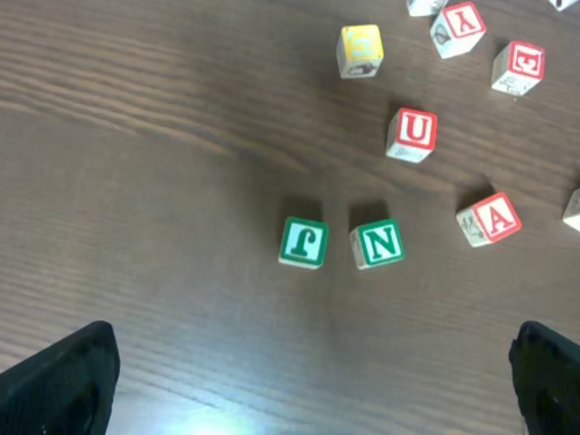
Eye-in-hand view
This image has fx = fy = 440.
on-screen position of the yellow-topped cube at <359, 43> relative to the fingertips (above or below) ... above
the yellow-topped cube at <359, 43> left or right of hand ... right
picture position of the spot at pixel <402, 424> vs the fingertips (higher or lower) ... lower
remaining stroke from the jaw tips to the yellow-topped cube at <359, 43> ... 11.5in
